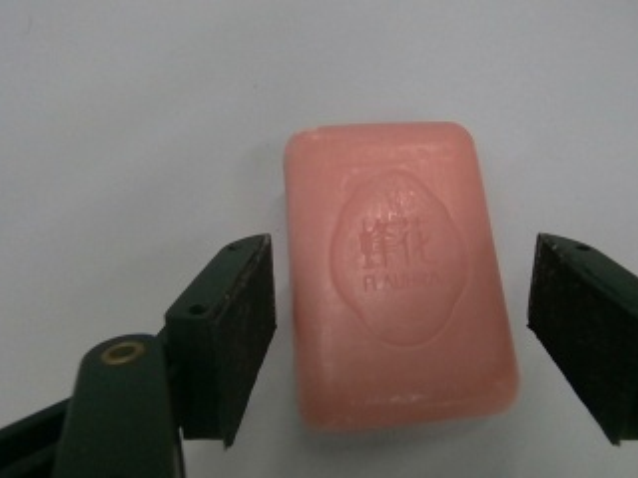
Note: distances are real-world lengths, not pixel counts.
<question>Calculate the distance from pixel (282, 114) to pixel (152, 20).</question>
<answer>0.060m</answer>
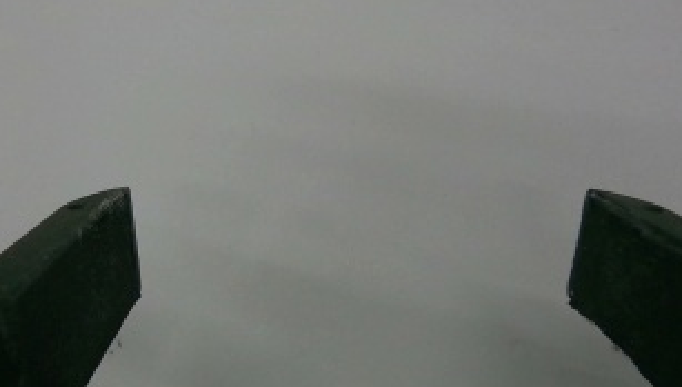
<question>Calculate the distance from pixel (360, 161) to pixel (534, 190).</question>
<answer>0.047m</answer>
